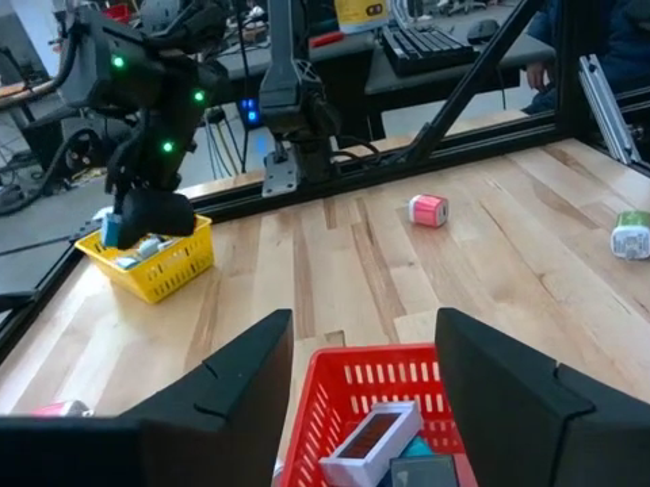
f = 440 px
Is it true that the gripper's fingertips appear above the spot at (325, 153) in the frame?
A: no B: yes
A: no
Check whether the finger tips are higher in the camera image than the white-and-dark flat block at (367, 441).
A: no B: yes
B: yes
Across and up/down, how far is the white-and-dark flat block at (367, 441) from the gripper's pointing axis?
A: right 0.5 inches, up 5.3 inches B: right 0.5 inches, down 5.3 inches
B: right 0.5 inches, down 5.3 inches
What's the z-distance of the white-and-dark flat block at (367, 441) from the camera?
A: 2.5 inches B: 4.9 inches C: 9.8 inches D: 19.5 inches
C: 9.8 inches
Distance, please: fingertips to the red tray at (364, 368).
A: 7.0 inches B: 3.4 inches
A: 7.0 inches
